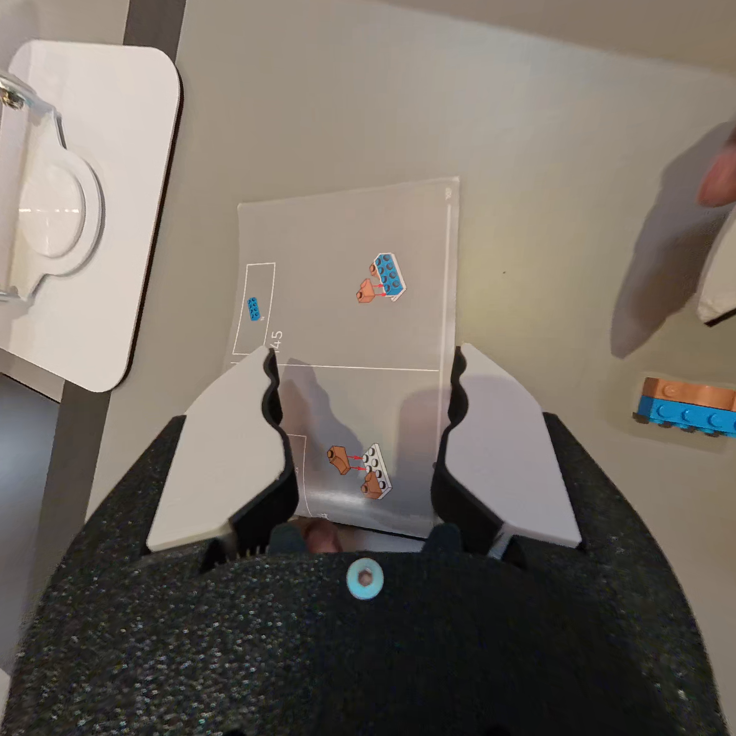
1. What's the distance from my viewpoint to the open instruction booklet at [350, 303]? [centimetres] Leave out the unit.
16.2
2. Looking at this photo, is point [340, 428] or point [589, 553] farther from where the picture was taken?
point [340, 428]
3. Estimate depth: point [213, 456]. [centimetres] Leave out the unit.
7.5
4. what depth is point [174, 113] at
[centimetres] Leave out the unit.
19.1
